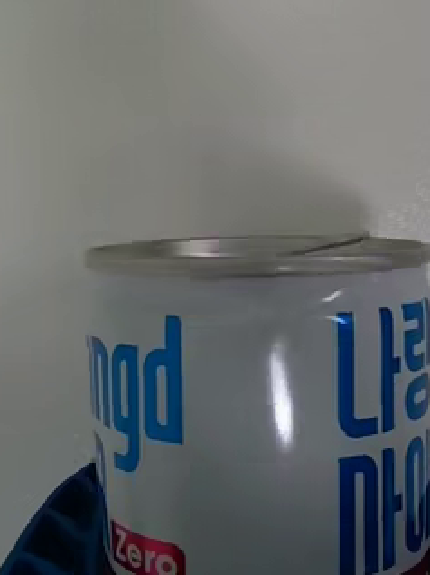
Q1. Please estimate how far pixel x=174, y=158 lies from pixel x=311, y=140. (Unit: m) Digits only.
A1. 0.026

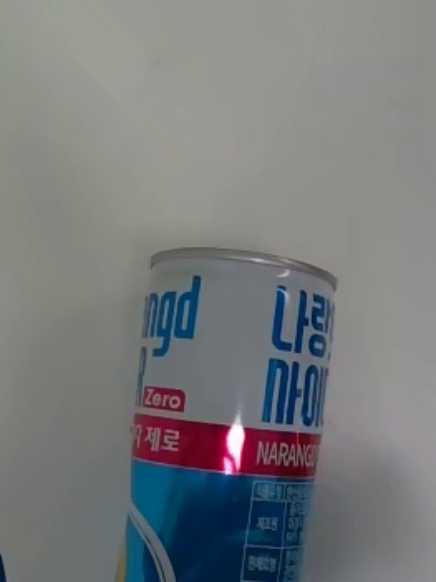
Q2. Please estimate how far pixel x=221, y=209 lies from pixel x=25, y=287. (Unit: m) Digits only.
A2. 0.065

